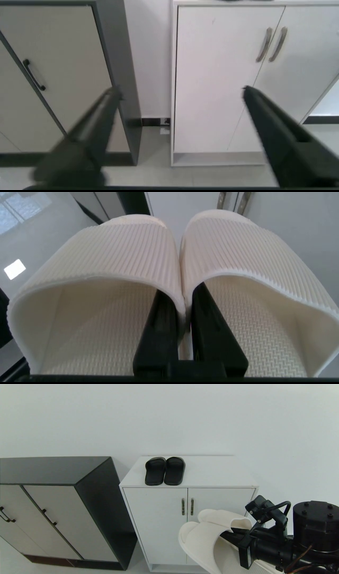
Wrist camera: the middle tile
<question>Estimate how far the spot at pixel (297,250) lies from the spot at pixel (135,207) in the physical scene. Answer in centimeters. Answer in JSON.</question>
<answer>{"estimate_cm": 62.8}</answer>
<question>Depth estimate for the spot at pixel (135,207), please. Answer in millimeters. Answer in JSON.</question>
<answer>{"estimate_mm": 736}</answer>
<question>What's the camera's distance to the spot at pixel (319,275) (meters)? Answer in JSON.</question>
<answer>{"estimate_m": 0.316}</answer>
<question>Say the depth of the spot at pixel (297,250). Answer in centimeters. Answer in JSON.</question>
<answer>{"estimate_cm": 30.9}</answer>
